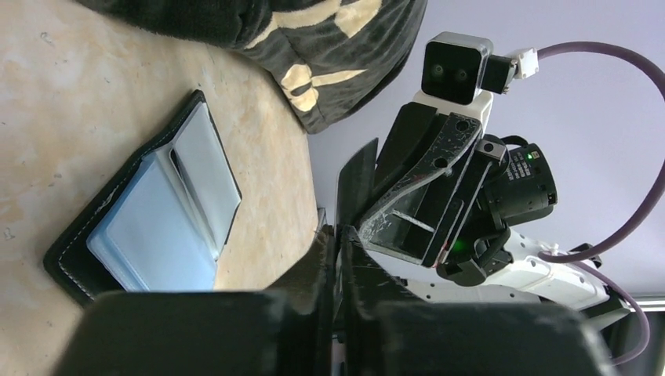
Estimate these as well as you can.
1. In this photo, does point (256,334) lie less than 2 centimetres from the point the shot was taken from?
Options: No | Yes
No
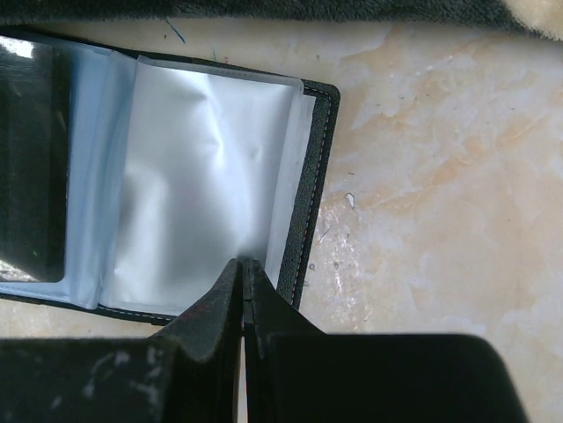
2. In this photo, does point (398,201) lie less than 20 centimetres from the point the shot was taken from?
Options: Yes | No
Yes
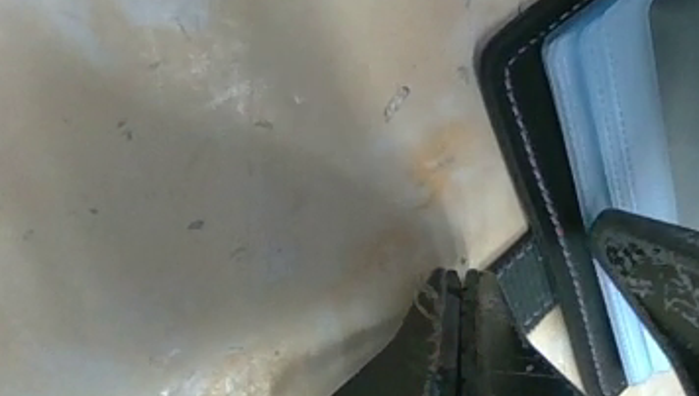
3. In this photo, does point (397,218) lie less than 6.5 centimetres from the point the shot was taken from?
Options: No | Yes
No
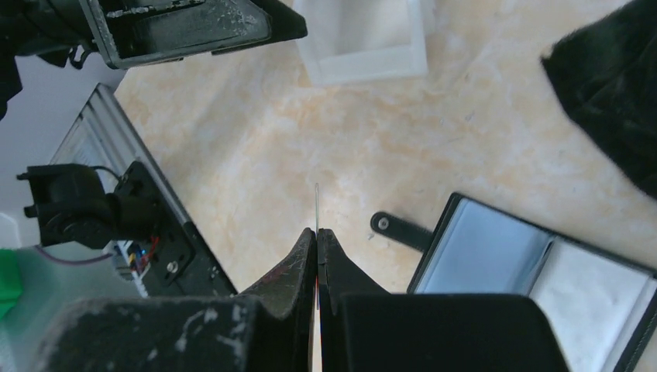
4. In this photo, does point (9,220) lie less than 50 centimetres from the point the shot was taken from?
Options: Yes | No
Yes
